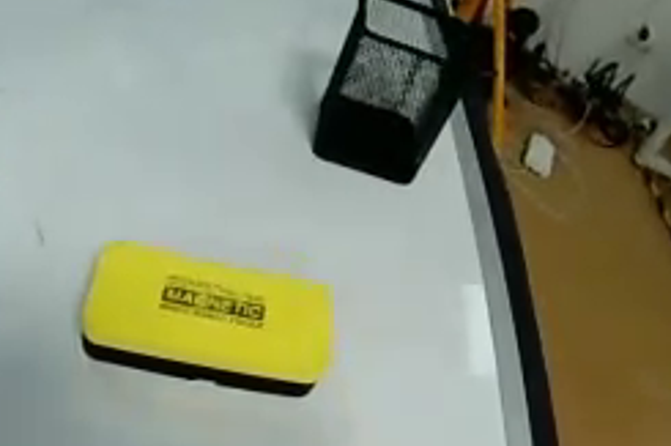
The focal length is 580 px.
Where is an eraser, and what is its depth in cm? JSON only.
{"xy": [206, 318], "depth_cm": 25.4}
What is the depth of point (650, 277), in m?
1.731
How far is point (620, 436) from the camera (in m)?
1.279
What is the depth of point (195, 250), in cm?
30.1
